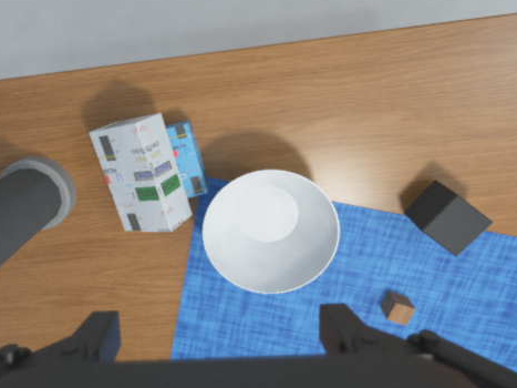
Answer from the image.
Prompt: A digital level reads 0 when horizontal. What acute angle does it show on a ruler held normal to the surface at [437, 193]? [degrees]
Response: 0°

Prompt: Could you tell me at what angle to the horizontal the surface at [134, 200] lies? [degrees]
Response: 27°

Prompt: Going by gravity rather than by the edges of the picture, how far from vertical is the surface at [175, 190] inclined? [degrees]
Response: 27°

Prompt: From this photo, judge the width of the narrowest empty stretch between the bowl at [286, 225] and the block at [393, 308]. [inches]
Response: 4.8 inches

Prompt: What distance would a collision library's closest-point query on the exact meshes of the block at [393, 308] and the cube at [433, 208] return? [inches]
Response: 3.5 inches

